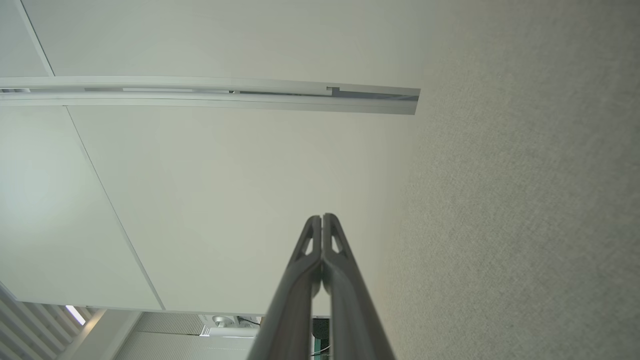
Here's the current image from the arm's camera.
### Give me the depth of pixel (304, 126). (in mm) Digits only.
727

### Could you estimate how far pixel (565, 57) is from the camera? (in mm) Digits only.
134

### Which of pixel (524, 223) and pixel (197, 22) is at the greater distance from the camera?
pixel (197, 22)

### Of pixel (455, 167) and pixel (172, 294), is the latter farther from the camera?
yes

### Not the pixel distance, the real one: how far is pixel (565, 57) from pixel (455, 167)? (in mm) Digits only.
123

